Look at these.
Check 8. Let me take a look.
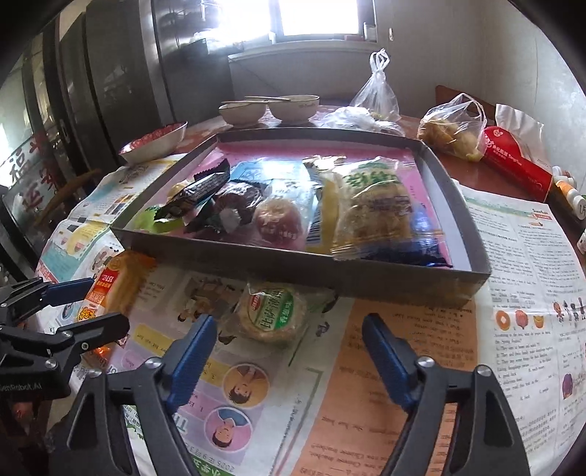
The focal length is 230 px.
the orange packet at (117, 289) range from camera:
13.7cm
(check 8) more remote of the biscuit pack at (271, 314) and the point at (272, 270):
the point at (272, 270)
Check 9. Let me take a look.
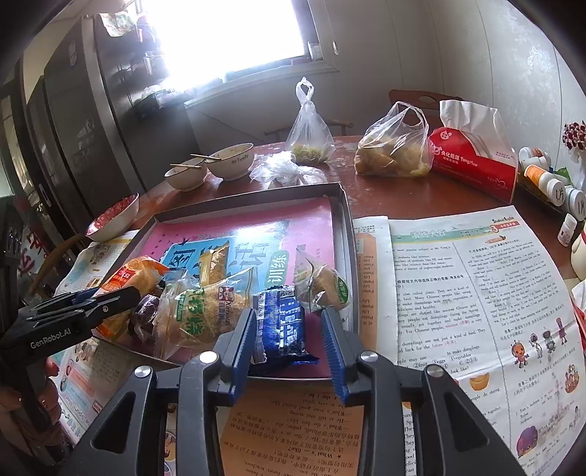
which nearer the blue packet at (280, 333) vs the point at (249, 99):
the blue packet at (280, 333)
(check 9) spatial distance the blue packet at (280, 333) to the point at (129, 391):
10.0cm
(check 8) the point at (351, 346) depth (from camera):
12.1cm
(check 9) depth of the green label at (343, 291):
14.7cm
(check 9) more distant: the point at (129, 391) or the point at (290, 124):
the point at (290, 124)
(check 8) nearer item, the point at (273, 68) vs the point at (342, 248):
the point at (342, 248)
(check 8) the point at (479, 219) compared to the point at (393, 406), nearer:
the point at (393, 406)
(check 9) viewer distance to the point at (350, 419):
11.6cm
